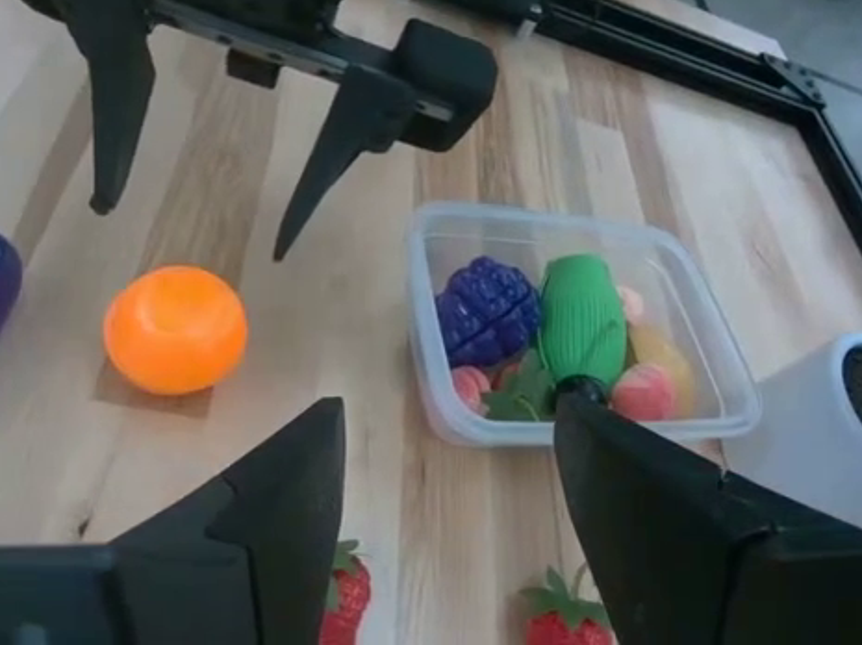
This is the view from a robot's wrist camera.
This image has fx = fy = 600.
With 0.07 meters more along my pointing direction, would I still be short of the fruit?
yes
Should you shift left or right to be lined up with the fruit?
Relative to my fingers, the fruit is on my left.
